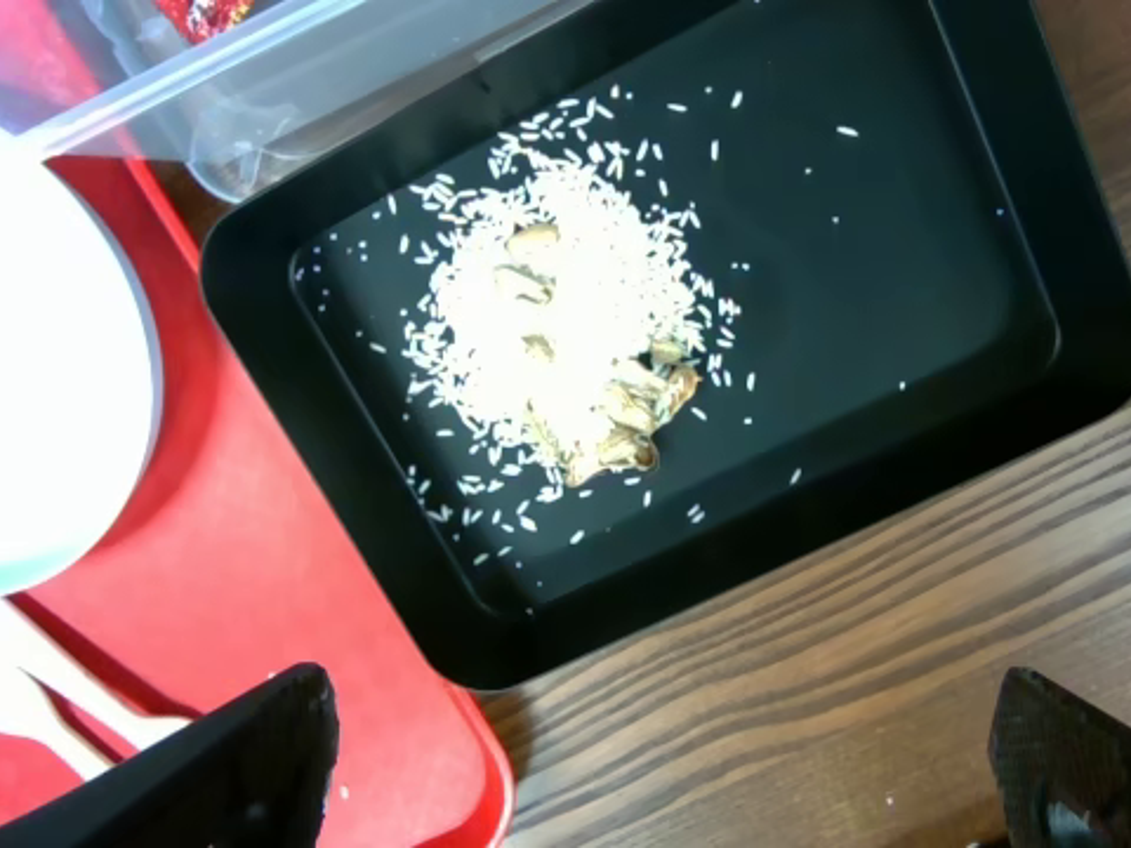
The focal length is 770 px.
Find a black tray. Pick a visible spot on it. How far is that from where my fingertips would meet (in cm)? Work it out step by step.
Where the fingertips would meet: at (660, 702), depth: about 9.5 cm
Black tray: at (943, 333), depth: about 28.0 cm
Ahead = object depth - fingertip depth = 28.0 - 9.5 = 18.5 cm
Right of the fingertips: about 10.3 cm
Down from the fingertips: about -6.7 cm
Distance = sqrt(ahead^2 + right^2 + down^2) = sqrt(18.5^2 + 10.3^2 + (-6.7)^2) = 22.2 cm
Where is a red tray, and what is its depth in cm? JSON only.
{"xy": [222, 590], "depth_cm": 30.8}
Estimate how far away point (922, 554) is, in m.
0.301
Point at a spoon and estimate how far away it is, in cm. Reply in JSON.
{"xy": [1, 698], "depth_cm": 31.7}
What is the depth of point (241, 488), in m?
0.299
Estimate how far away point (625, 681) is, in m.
0.315
